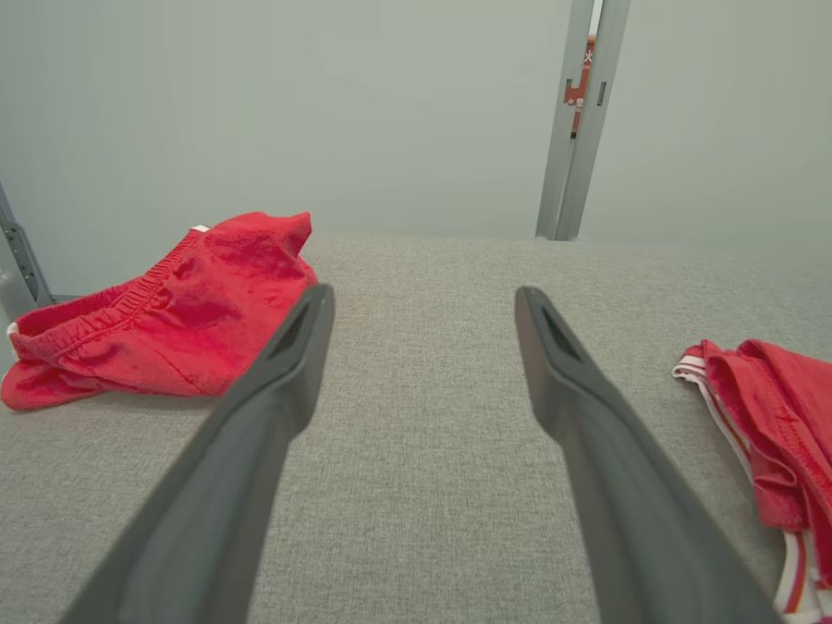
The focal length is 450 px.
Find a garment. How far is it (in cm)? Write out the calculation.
Location: (165, 336)
Opposite edges: (17, 409), (303, 261)
Span in the image = √((303 - 17)² + (409 - 261)²) = 322 px
Real span ≈ 19.9 cm
Distance from the camera = focal length × real span / span in the image = 450 × 19.9 / 322 = 27.8 cm
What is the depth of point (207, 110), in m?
0.714
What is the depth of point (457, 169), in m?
0.750
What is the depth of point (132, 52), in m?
0.672
